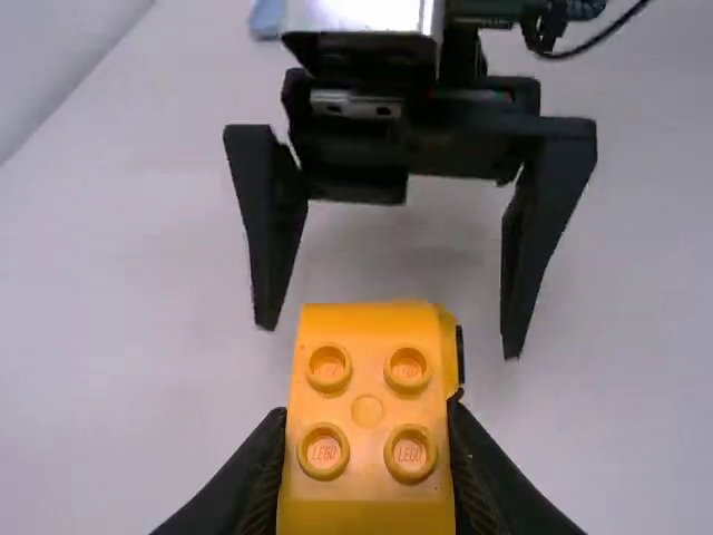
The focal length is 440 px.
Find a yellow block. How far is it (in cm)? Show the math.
Pixel: (374, 372)
Edge pixels: (287, 416), (446, 421)
Size in the image = √((446 - 287)² + (421 - 416)²) = 159 px
Physical size ≈ 3.1 cm
Depth = focal length × physical size / size in the image = 440 × 3.1 / 159 = 8.6 cm
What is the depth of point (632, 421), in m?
0.181
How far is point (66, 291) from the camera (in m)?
0.287
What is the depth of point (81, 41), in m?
0.511
